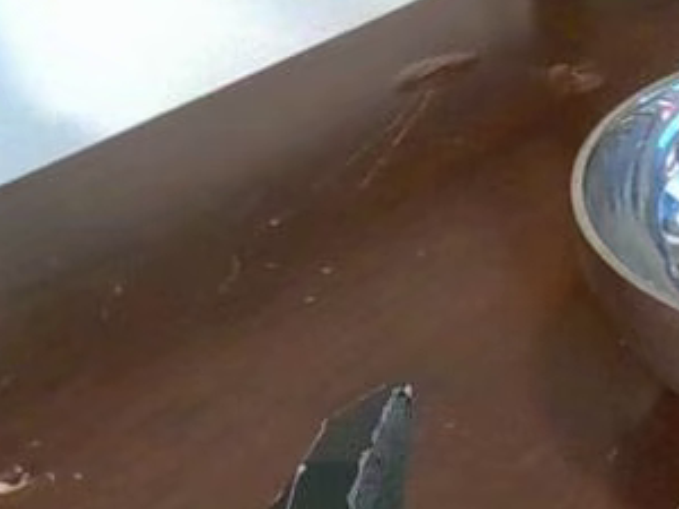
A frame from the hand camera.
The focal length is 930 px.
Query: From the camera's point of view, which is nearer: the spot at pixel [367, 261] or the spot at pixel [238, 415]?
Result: The spot at pixel [238, 415].
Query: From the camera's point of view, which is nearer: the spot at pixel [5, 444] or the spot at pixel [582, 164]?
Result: The spot at pixel [582, 164].
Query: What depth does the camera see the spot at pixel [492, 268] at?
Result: Approx. 36.4 centimetres.
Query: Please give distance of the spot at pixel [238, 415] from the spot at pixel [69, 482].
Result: Approx. 6.1 centimetres.
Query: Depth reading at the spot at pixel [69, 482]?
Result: Approx. 33.2 centimetres.
